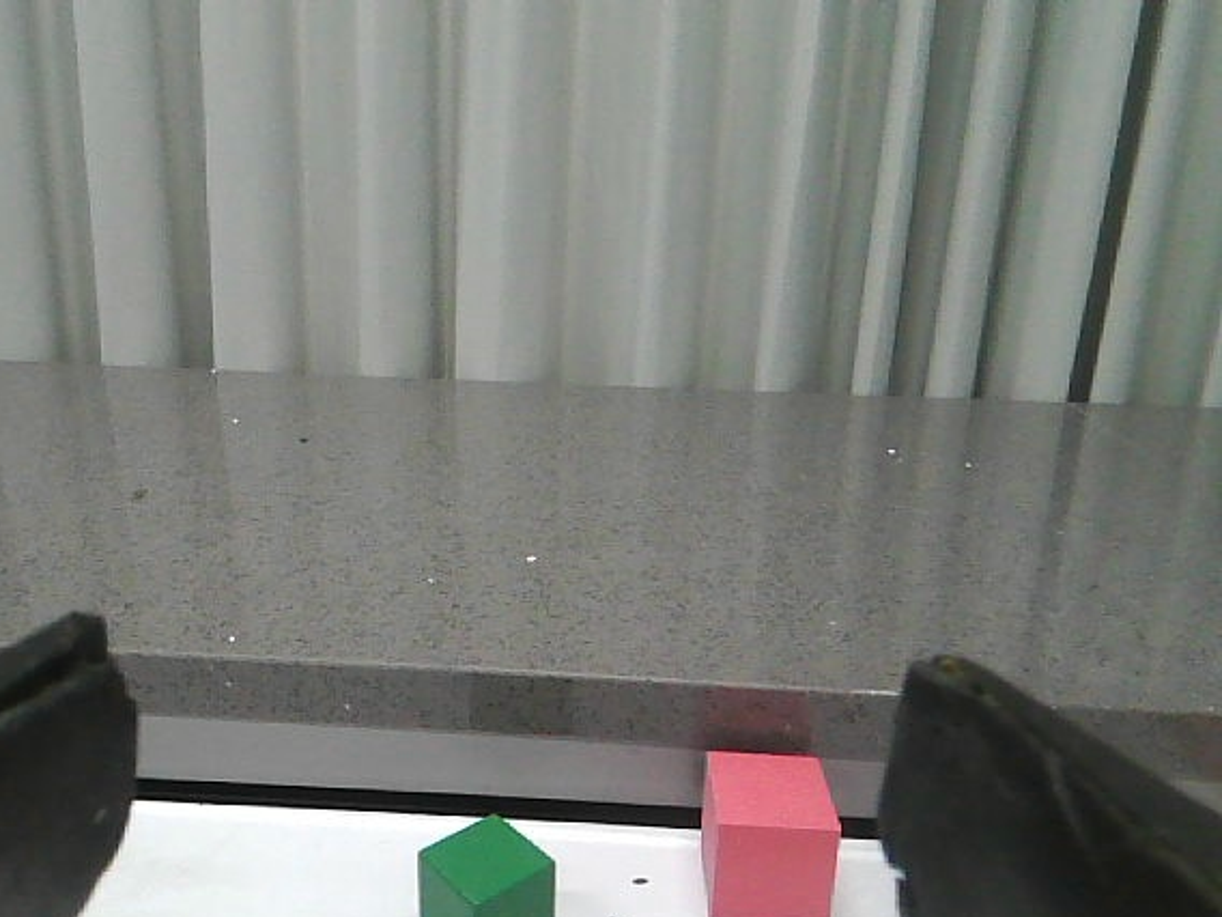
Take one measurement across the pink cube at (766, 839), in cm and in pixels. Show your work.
Physical size ≈ 6.8 cm
Edges: (701, 836), (838, 843)
Size in pixels = √((838 - 701)² + (843 - 836)²) = 137 px
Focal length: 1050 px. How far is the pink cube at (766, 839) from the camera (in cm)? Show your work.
Depth = focal length · physical size / size in pixels = 1050 · 6.8 / 137 = 52.1 cm
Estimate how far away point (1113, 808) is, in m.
0.070
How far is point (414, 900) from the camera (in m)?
0.546
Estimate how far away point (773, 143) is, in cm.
109.2
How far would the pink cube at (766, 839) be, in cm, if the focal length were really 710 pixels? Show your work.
Depth = focal length · physical size / size in pixels = 710 · 6.8 / 137 = 35.2 cm
